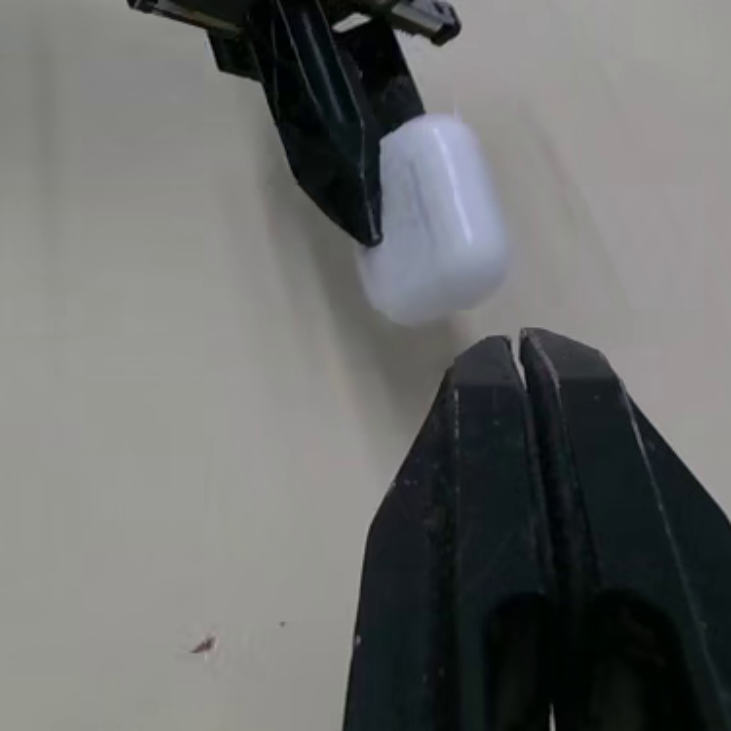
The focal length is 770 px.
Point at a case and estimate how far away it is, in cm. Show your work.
Position in the image: (433, 219)
Edge pixels: (398, 130), (450, 314)
Apparent span = sqrt((450 - 398)^2 + (314 - 130)^2) = 191 px
Physical span ≈ 5.0 cm
Depth = focal length * physical span / apparent span = 770 * 5.0 / 191 = 20.2 cm
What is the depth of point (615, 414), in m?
0.073
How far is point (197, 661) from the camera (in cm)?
20.7
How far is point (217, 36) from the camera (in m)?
0.211
